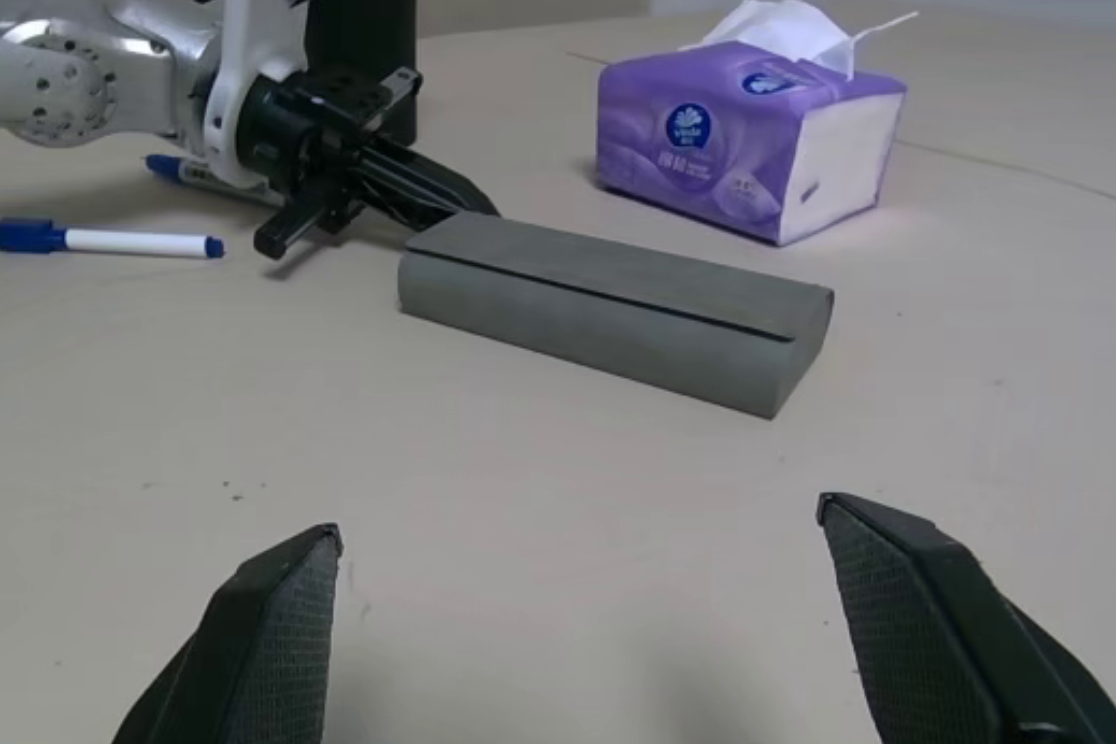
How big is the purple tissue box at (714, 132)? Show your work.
True span ≈ 14.8 cm
Edges: (600, 106), (883, 172)
Apparent span = √((883 - 600)² + (172 - 106)²) = 291 px
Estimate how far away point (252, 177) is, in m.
0.38
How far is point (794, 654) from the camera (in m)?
0.20
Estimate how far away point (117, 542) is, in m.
0.22
